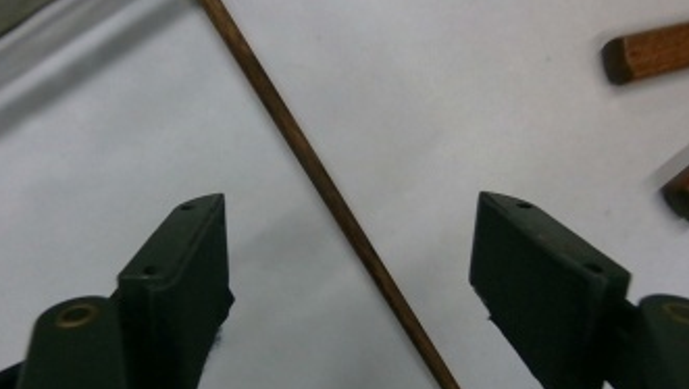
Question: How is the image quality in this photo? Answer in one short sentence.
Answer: The image is slightly soft and grainy, but the main shapes are clear.

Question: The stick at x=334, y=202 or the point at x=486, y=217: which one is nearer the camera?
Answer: The point at x=486, y=217.

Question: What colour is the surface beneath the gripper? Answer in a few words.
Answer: White or light grey

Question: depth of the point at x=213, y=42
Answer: About 14.3 cm.

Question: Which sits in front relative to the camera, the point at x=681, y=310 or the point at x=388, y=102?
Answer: The point at x=681, y=310.

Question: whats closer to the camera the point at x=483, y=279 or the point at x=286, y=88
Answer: The point at x=483, y=279.

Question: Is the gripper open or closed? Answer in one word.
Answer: Open

